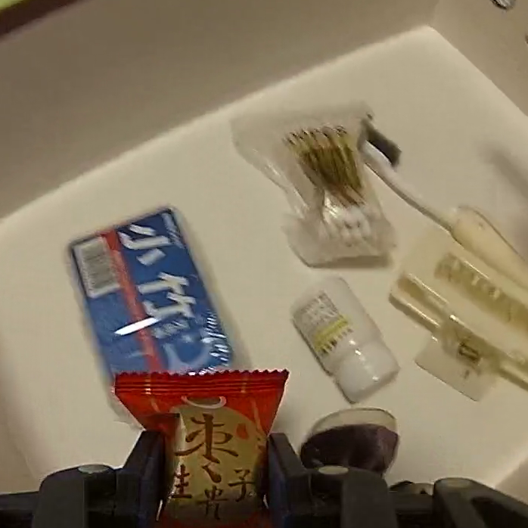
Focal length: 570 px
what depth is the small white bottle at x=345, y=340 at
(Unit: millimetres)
219 millimetres
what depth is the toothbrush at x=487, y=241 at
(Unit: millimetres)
243 millimetres
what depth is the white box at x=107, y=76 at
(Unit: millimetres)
237 millimetres
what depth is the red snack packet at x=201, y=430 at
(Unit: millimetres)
130 millimetres
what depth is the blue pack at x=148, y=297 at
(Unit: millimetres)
224 millimetres
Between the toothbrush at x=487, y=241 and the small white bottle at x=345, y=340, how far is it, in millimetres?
91 millimetres
